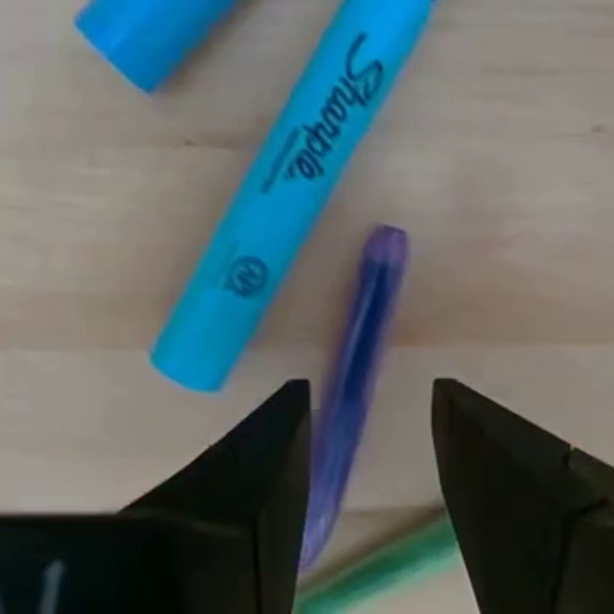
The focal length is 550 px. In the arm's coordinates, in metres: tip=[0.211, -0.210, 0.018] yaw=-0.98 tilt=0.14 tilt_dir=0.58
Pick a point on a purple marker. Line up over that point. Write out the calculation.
Purple marker: pixel (364, 324)
Spot straight below the gripper: (366, 365)
Offset right in the image ~ -0.001 m
Offset up in the image ~ 0.011 m
Image right, in the arm's axes = (cos(yaw), sin(yaw)) = (cos(-0.98), sin(-0.98)) = (0.557, -0.830)
Image up, in the arm's axes = (-sin(yaw), cos(yaw)) = (0.830, 0.557)
Move = offset right * image right + offset up * image up = -0.001 * (0.557, -0.830) + 0.011 * (0.830, 0.557) = (0.009, 0.007) m
New position = tip + move = (0.211, -0.210) + (0.009, 0.007) = (0.220, -0.203) m
Length of the move = sqrt(0.009**2 + 0.007**2) = 0.011 m
Lined up to begin with (within 0.02 m)? 0.011 < 0.02, so yes
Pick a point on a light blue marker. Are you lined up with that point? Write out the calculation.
Light blue marker: pixel (295, 179)
Spot straight below the gripper: (366, 365)
Offset right in the image ~ -0.016 m
Offset up in the image ~ 0.044 m
Image right, in the arm's axes = (cos(yaw), sin(yaw)) = (cos(-0.98), sin(-0.98)) = (0.557, -0.830)
Image up, in the arm's axes = (-sin(yaw), cos(yaw)) = (0.830, 0.557)
Move = offset right * image right + offset up * image up = -0.016 * (0.557, -0.830) + 0.044 * (0.830, 0.557) = (0.028, 0.038) m
New position = tip + move = (0.211, -0.210) + (0.028, 0.038) = (0.239, -0.172) m
Length of the move = sqrt(0.028**2 + 0.038**2) = 0.047 m
Lined up (within 0.02 m)? 0.047 >= 0.02, so no
